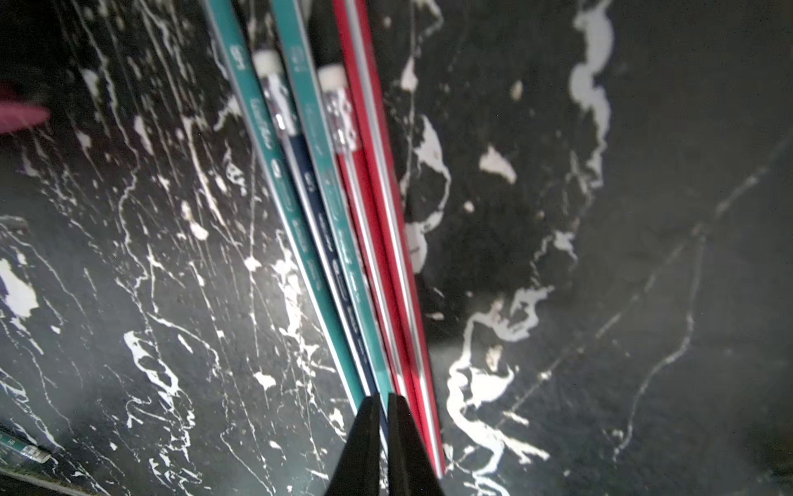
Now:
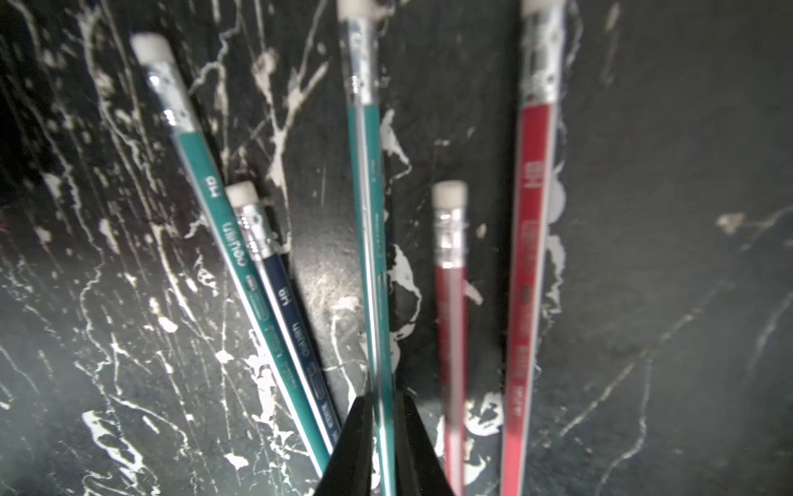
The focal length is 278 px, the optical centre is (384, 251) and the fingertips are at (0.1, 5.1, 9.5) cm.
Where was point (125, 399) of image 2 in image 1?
[161, 317]
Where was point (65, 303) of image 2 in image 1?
[105, 214]
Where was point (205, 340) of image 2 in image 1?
[235, 246]
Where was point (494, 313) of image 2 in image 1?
[526, 192]
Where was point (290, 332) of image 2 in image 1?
[316, 222]
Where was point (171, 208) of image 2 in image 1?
[200, 96]
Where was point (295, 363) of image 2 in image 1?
[322, 259]
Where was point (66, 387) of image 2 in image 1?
[109, 307]
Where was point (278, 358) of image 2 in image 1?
[305, 254]
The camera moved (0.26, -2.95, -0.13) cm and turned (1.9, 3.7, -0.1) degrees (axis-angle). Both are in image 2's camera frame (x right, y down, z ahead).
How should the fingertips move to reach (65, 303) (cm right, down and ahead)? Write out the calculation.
In image 1: (105, 214)
Lens distortion: small
Corrected for the turn = (105, 214) rotated by (-1.9, -3.7, 0.1) degrees = (68, 221)
Disparity in y = 221 − 303 = -82 px
Pixels from centre = 221 − 251 = -30 px
Depth = (focal length × move down − pixels from centre × move ahead) ÷ disparity = (278 × (-2.95) − (-30) × (-0.13)) ÷ (-82) = (-820.1 − 3.9) ÷ (-82) = -824 ÷ (-82) = 10.0 cm
Right of the camera ≈ -11.5 cm
Down from the camera ≈ 1.7 cm
From the fingertips = (right, down, depth) − fingertips = (-11.5, 1.7, 10.0) − (0.1, 5.1, 9.5) = (-11.6, -3.4, 0.5) cm
Between the fingers? no
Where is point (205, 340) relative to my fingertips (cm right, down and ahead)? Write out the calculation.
In image 1: (235, 246)
Lens distortion: small
Corrected for the turn = (235, 246) rotated by (-1.9, -3.7, 0.1) degrees = (211, 255)
Disparity in y = 255 − 340 = -85 px
Pixels from centre = 255 − 251 = 4 px
Depth = (focal length × move down − pixels from centre × move ahead) ÷ disparity = (278 × (-2.95) − 4 × (-0.13)) ÷ (-85) = (-820.1 − (-0.52)) ÷ (-85) = -819.58 ÷ (-85) = 9.6 cm
Right of the camera ≈ -6.2 cm
Down from the camera ≈ 2.9 cm
From the fingertips = (right, down, depth) − fingertips = (-6.2, 2.9, 9.6) − (0.1, 5.1, 9.5) = (-6.3, -2.2, 0.1) cm
Between the fingers? no
